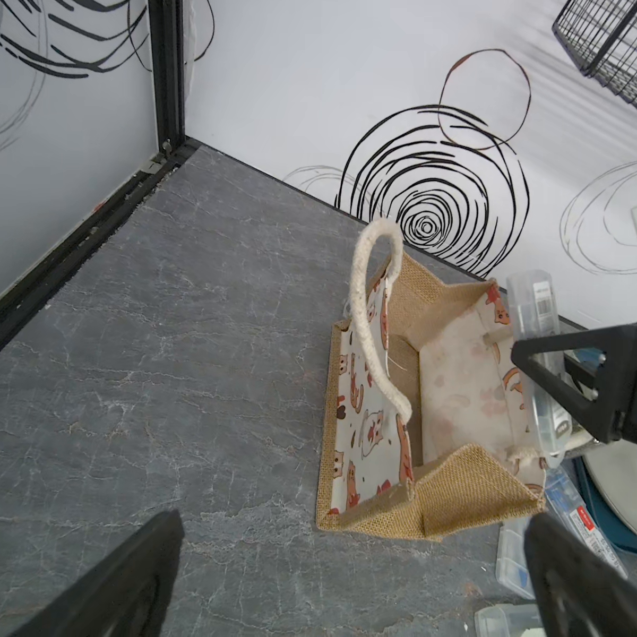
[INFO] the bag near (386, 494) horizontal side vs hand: right
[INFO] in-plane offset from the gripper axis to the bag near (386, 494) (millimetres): 23 right / 121 down
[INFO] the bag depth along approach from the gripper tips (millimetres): 106
